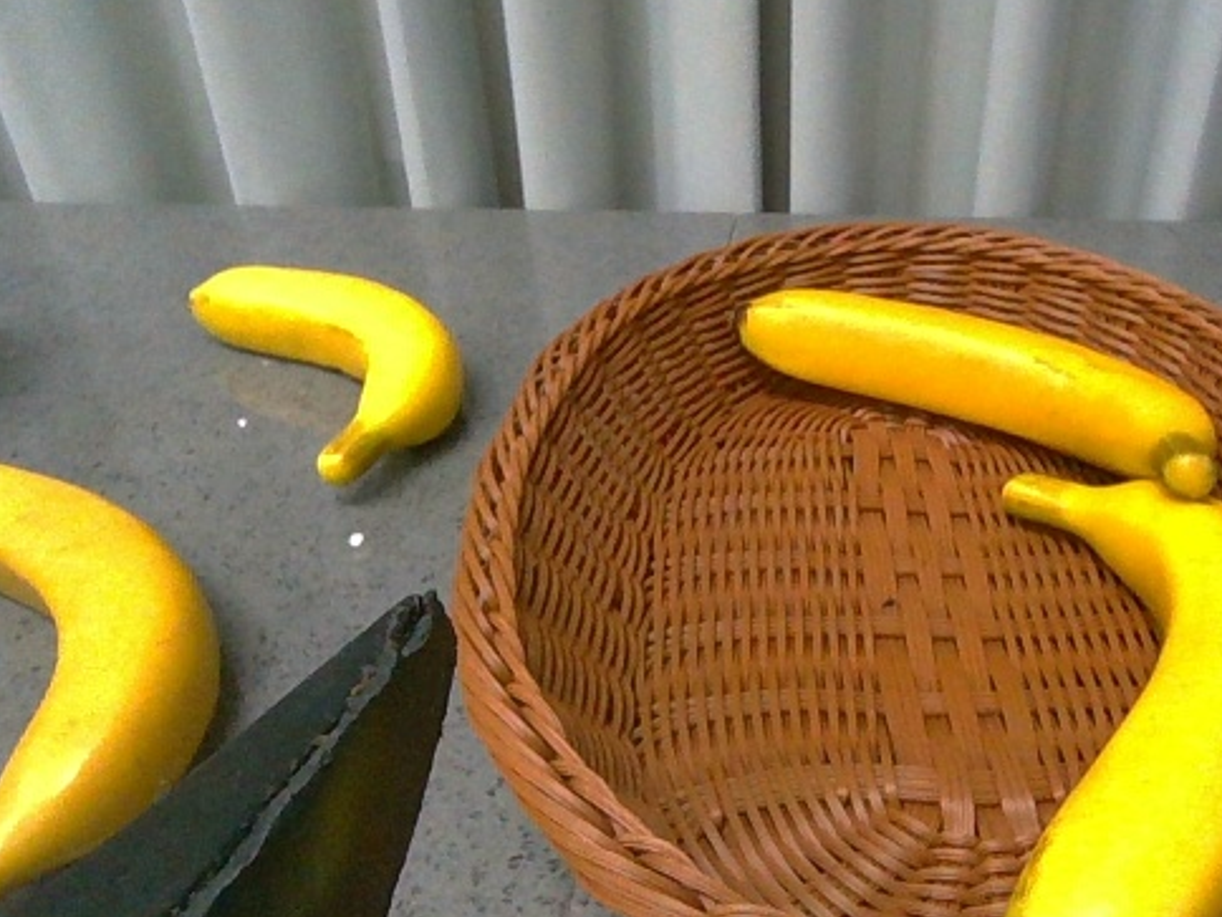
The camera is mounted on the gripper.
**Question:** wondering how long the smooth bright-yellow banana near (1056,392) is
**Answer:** 17.8 cm, roughly.

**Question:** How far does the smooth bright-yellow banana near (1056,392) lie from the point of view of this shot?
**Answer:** Looks like 35.9 cm.

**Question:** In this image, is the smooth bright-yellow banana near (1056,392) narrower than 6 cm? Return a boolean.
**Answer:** true

